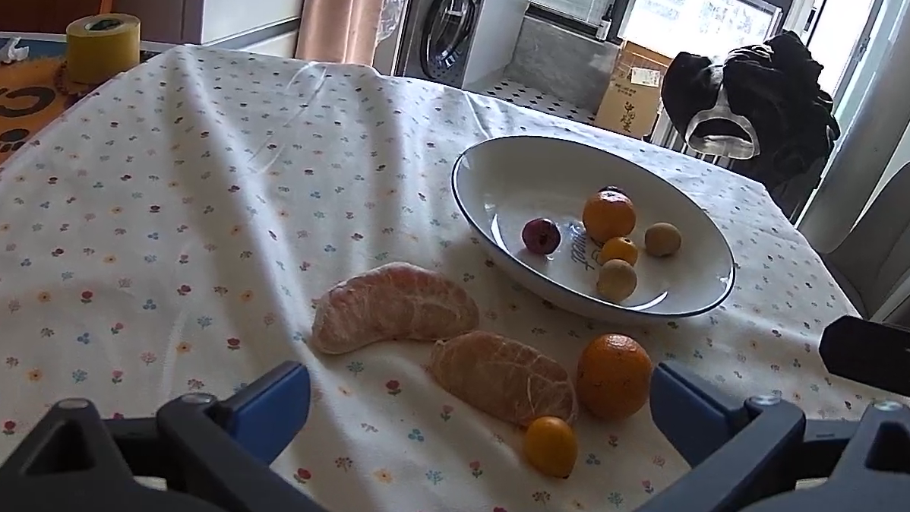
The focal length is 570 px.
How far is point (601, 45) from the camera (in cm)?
273.4
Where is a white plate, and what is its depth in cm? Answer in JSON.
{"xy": [507, 181], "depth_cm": 42.3}
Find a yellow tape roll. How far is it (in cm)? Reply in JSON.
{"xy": [102, 43], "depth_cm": 42.2}
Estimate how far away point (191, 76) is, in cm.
46.2
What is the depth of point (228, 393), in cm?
23.4
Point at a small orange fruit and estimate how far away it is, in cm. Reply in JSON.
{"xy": [612, 365], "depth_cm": 26.9}
